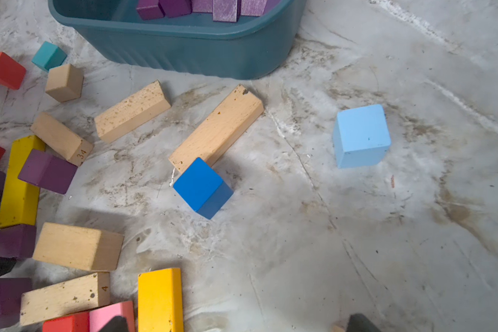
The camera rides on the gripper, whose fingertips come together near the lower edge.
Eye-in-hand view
Query: Is the blue cube at [200, 185] right of the gripper or left of it?
Result: Left.
Query: Determine whether the plain wooden block at [147, 103] is within 90 mm of the end-effector fingertips.
Result: No.
Query: How far forward along the gripper's axis does the teal storage bin at [190, 43] sit relative to the gripper's fingertips?
Result: 165 mm.
Query: Determine the left-right offset of the teal storage bin at [190, 43] from the fingertips.
Result: 41 mm to the left.
